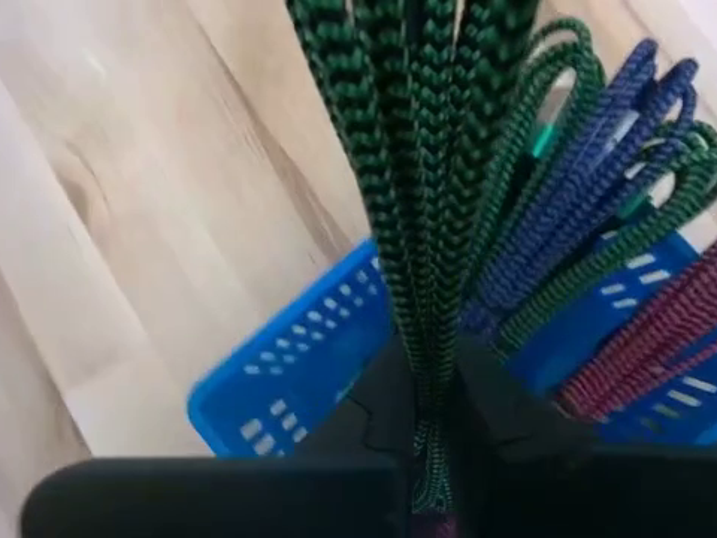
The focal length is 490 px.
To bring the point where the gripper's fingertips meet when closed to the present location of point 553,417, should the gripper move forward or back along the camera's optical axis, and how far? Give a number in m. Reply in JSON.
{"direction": "back", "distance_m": 0.041}

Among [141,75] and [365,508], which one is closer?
[365,508]

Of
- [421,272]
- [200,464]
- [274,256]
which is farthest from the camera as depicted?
[274,256]

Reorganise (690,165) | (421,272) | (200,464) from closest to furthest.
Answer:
(200,464)
(421,272)
(690,165)

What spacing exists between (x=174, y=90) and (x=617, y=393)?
21.6 cm

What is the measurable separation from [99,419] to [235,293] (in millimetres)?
79

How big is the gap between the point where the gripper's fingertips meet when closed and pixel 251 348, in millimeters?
63

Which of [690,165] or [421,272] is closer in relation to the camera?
[421,272]

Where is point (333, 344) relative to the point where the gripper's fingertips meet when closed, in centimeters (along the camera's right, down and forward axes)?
(-2.4, 1.1, 8.7)

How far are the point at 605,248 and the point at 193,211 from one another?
0.542 ft

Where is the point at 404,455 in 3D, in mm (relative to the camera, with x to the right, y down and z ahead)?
(6, 23, 58)

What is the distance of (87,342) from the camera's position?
0.701 feet

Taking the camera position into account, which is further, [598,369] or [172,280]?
[172,280]

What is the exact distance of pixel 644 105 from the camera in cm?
12.6

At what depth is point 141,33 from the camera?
0.744 ft

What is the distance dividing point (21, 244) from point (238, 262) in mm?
100

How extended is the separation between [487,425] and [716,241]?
0.103 meters

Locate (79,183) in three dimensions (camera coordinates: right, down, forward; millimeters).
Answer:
(-126, -39, 222)

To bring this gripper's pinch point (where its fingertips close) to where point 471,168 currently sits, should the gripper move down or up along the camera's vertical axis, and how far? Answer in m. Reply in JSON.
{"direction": "up", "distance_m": 0.032}

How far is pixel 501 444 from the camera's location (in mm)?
61

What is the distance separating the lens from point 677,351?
5.21 inches

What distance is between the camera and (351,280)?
0.519 ft

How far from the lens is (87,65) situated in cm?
22.7

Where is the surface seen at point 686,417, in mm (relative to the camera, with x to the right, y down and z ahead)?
(104, 47, 148)

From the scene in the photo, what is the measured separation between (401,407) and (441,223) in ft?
0.089

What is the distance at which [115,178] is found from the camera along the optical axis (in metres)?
0.220

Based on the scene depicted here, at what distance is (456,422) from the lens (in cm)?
7.7
